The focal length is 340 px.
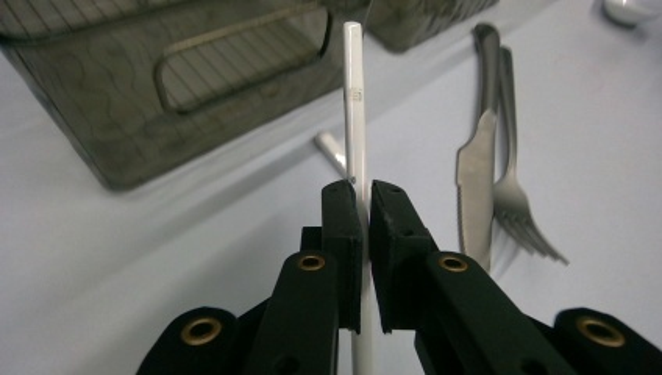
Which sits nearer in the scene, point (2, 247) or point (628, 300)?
point (2, 247)

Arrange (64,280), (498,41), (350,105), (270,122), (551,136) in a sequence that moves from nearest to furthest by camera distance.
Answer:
1. (350,105)
2. (64,280)
3. (270,122)
4. (551,136)
5. (498,41)

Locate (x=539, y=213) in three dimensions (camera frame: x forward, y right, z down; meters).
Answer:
(0.191, 0.118, 0.015)

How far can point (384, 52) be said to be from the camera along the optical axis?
0.243m

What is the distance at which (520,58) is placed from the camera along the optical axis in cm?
26.8

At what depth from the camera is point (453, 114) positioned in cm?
22.1

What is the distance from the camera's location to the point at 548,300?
16.4 centimetres

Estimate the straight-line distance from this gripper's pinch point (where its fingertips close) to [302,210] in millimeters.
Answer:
60

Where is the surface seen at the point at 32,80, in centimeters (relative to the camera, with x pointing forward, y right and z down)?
(10.1, -9.0, -3.2)

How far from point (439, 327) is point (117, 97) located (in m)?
0.123

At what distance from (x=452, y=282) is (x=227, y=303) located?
10.4 centimetres

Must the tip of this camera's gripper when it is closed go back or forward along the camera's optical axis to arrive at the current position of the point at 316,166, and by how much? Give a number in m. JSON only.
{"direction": "forward", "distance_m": 0.069}

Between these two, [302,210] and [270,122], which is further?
[270,122]

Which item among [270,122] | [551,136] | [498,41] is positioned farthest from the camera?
[498,41]

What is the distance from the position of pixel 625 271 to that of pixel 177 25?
0.241m

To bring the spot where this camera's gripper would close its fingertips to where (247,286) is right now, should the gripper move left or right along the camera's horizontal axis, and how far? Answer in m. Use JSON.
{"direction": "left", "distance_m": 0.045}

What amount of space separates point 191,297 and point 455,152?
0.532 ft

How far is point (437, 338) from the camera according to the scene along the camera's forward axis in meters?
0.067

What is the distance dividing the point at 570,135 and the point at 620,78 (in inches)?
4.03

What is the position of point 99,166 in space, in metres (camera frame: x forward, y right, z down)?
(0.137, -0.094, -0.009)

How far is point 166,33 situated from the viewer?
112 millimetres

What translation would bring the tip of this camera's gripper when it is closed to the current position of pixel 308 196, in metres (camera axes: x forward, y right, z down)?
(0.059, -0.021, -0.003)

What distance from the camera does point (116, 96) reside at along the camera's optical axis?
0.116m

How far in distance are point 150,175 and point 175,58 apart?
0.084 m

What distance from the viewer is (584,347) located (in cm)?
5.2

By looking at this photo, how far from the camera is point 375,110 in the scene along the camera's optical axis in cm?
21.2
